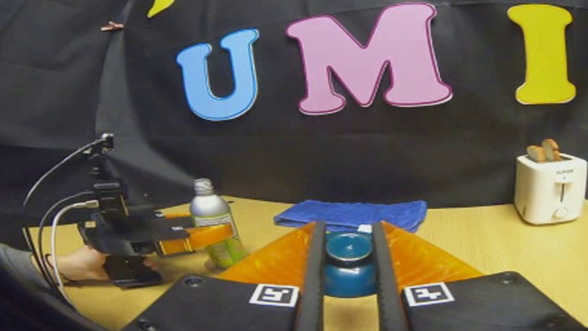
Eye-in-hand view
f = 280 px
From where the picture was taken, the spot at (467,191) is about fifty-four centimetres away.
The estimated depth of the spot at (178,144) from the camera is ninety-six centimetres.
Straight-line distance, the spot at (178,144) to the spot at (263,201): forty-one centimetres.
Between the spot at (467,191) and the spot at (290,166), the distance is forty-seven centimetres.
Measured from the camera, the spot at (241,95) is seventy-five centimetres away.
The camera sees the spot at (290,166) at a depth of seventy-six centimetres.
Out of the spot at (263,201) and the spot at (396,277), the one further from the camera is the spot at (263,201).
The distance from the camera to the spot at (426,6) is forty-four centimetres.
